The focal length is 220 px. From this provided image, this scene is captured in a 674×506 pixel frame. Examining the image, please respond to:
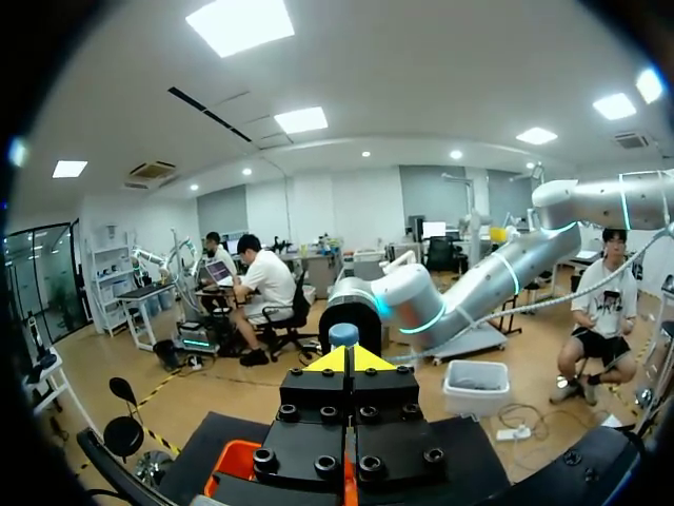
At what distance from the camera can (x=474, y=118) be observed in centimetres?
230.1

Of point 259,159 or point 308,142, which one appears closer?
point 308,142

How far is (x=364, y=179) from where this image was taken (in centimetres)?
480.4

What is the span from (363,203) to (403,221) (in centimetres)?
100.3

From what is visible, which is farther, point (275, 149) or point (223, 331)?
point (275, 149)

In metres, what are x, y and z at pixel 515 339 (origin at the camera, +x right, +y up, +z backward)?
(1.749, -0.795, -1.743)

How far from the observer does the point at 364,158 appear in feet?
13.520

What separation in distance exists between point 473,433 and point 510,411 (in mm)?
1177

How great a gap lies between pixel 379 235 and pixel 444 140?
8.416 feet

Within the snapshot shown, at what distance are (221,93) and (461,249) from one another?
4.238 metres

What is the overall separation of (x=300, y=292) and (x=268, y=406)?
1078 millimetres

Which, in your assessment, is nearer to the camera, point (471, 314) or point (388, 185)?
point (471, 314)

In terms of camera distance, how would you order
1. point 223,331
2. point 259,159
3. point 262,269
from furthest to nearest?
point 259,159
point 223,331
point 262,269

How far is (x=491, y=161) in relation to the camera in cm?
400.6

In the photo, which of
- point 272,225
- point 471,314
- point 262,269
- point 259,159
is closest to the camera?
point 471,314

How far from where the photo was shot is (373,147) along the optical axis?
346.0 cm

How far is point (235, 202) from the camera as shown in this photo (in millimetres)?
4982

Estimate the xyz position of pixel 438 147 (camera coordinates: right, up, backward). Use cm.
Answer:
(163.9, 209.3, -339.1)

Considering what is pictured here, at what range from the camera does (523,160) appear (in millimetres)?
3487

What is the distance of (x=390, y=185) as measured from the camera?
482.7 cm

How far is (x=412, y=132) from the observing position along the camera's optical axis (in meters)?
3.029

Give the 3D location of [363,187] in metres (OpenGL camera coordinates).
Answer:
(0.372, 1.721, -4.833)

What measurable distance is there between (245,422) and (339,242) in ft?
12.151
